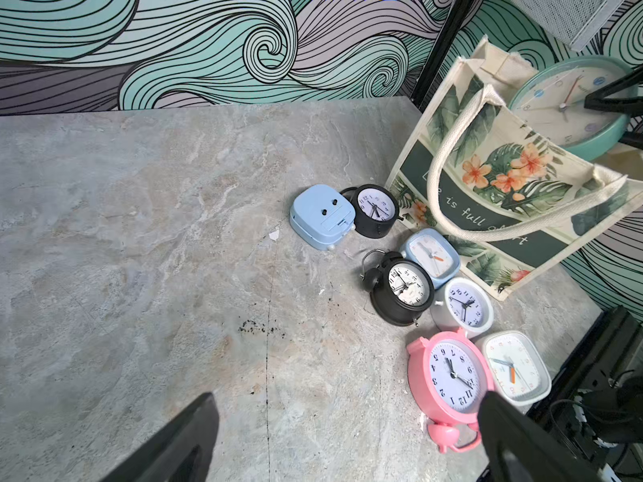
Q: What is the lateral distance, with direction, from the gripper tips to the big teal alarm clock near (569, 104)?
A: 27 centimeters to the right
Q: The big teal alarm clock near (569, 104): how far above or below the gripper axis, as the wrist camera sees it?
A: 8 centimeters up
Q: How far does the hand have to reach forward to get level with the big teal alarm clock near (569, 104)?
A: approx. 31 centimeters
